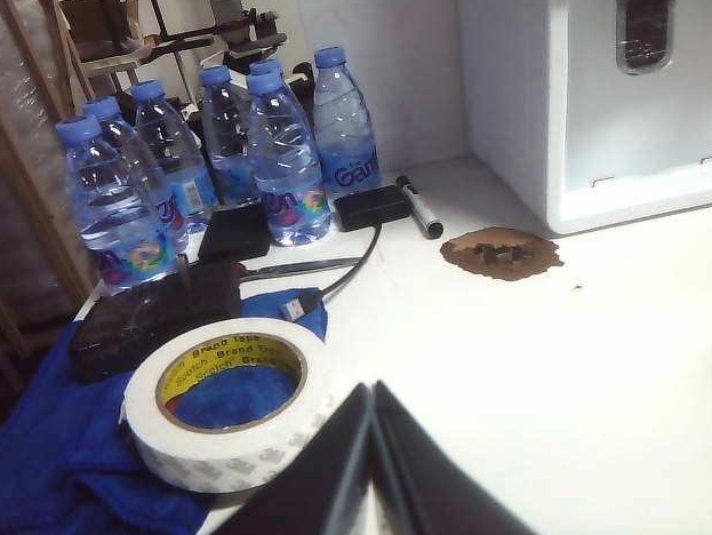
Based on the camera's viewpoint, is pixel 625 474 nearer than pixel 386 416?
No

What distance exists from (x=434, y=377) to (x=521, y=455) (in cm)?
7.6

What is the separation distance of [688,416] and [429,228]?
0.269 m

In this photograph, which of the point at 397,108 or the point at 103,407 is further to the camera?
the point at 397,108

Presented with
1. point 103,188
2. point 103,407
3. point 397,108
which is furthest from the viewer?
point 397,108

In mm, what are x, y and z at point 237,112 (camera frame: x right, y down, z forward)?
(-130, -170, 575)

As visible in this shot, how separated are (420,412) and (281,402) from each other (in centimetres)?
8.5

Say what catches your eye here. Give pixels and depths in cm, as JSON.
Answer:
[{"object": "dispenser", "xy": [588, 98], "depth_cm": 42.7}]

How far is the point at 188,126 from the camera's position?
1.909ft

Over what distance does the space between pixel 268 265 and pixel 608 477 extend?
13.71 inches

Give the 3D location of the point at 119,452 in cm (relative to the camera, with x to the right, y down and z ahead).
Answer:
(-13.2, 10.3, 29.4)

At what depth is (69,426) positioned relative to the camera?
331 millimetres

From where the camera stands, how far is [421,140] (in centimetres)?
66.0

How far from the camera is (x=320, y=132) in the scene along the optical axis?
1.871ft

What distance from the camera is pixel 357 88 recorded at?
55.3cm

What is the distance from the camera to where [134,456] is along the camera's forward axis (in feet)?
0.950

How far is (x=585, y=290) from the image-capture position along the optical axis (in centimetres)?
38.4

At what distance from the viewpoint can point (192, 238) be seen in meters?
0.577
